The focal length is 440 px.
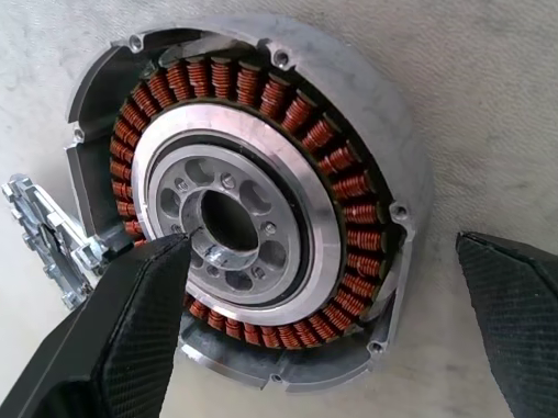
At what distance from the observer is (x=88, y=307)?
0.067 m

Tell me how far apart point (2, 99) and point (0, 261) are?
114mm

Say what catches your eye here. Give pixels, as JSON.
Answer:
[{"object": "motor housing", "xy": [255, 233]}]

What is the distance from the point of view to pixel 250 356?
120 millimetres

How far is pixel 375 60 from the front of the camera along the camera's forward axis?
0.091m

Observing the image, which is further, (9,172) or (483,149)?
(9,172)

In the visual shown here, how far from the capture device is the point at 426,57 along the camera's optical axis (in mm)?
86

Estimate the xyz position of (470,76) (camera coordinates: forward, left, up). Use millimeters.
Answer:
(84, -37, 26)

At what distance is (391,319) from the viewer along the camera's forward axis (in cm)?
9.1

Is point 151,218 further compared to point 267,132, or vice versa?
point 151,218

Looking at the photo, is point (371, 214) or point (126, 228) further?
point (126, 228)

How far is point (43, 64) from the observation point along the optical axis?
14.2 cm

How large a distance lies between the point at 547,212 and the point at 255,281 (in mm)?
65

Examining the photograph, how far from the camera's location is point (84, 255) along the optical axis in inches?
4.81

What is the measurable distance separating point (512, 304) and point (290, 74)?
0.196 feet

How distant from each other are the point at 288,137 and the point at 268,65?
1.4cm

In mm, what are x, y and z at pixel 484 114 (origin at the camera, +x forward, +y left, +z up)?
(86, -41, 19)

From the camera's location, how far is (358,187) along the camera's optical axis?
0.082 m
